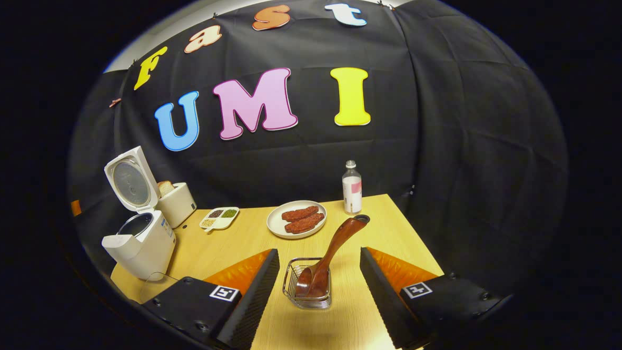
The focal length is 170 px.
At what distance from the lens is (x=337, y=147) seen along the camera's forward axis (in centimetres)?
69.2

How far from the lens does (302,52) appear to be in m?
0.543

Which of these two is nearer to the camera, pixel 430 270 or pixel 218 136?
pixel 430 270

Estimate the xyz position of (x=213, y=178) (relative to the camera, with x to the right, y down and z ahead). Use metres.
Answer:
(-0.474, 0.018, 0.723)

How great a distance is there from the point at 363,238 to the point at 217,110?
30.62 inches

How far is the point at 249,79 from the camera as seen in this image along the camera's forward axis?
22.50 inches

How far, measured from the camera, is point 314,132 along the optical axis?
66.7cm

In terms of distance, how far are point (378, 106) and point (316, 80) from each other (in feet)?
0.951

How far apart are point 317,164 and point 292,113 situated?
0.264 metres

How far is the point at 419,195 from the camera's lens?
721 mm

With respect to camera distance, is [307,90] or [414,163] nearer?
[307,90]

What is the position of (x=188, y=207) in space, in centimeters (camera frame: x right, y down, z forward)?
(-58.3, 17.1, 62.9)

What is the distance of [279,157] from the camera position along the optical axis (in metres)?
0.700

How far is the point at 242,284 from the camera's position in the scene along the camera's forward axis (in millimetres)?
80

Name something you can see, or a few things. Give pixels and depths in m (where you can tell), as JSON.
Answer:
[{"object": "cooker", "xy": [138, 235]}, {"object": "wooden spoon", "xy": [329, 251], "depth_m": 0.229}, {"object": "wooden table", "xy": [233, 246], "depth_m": 0.424}, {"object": "small bottle", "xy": [352, 187], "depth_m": 0.475}, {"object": "wire chopstick holder", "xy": [306, 286]}]

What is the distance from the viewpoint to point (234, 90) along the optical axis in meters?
0.586

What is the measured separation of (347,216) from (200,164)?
707mm

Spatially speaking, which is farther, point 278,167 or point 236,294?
point 278,167
